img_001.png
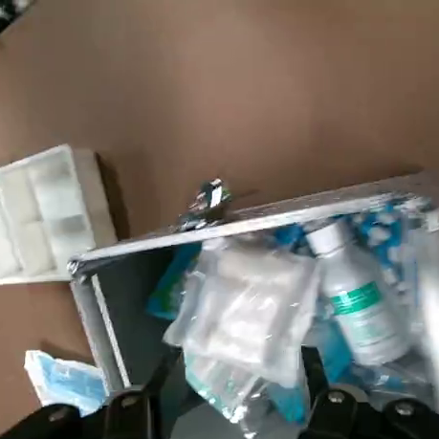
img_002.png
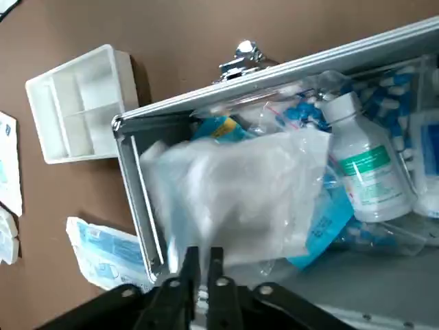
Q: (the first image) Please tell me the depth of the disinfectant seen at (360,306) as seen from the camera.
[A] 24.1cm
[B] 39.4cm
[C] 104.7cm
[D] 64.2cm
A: [A] 24.1cm
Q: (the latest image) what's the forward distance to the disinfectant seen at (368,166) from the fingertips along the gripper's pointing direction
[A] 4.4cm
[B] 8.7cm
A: [A] 4.4cm
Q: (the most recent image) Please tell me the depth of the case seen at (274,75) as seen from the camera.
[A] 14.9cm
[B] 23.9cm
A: [A] 14.9cm
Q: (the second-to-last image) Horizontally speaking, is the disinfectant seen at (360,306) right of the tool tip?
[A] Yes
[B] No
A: [A] Yes
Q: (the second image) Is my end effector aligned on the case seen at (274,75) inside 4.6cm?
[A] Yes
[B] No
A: [B] No
